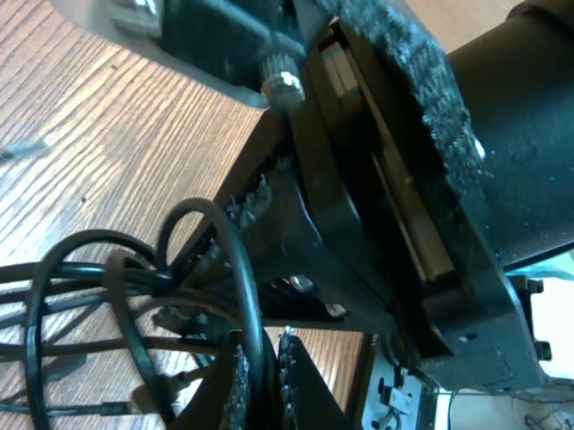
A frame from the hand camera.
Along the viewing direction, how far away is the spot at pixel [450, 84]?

approximately 6.3 centimeters

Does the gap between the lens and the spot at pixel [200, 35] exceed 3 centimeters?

yes

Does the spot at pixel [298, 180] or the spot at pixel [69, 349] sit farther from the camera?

the spot at pixel [69, 349]

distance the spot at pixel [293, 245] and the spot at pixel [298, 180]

approximately 1.5 centimeters

